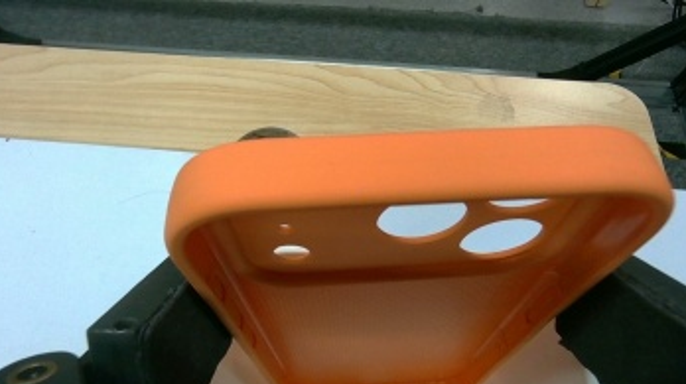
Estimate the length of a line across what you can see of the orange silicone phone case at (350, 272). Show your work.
Physical size ≈ 6.7 cm
Endpoints: (190, 280), (623, 259)
Size in the image = √((623 − 190)² + (280 − 259)²) = 434 px
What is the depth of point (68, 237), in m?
0.222
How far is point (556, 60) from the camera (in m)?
1.141
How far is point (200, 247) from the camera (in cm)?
6.2
